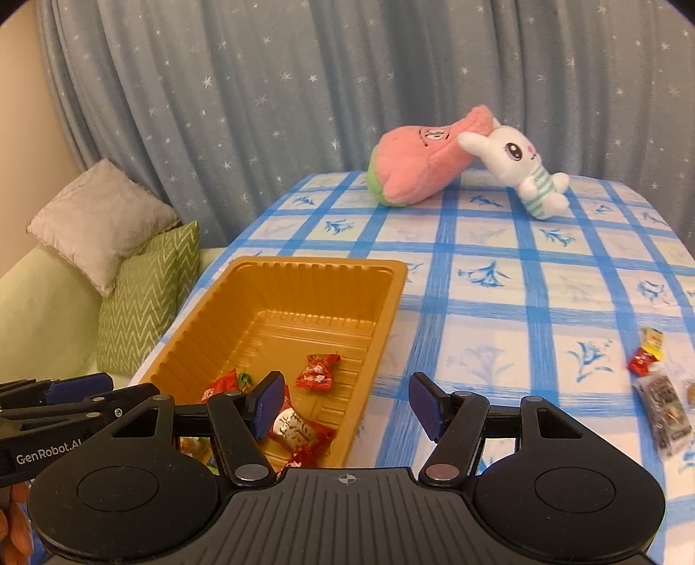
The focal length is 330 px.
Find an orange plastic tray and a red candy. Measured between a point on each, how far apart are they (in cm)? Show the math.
Orange plastic tray: pixel (393, 300), depth ≈ 28.3 cm
Red candy: pixel (317, 371), depth ≈ 29.5 cm
Offset across the image ≈ 9.5 cm
Depth offset = 29.5 − 28.3 = 1.2 cm
Distance = √(offset across the image² + depth offset²) = √(9.5² + 1.2²) = 9.6 cm
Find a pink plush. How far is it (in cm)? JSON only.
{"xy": [423, 167], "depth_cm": 45.9}
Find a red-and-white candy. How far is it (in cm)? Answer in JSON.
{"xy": [297, 430], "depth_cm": 24.0}
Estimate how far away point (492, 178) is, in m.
0.585
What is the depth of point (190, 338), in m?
0.312
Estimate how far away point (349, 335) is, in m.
0.349
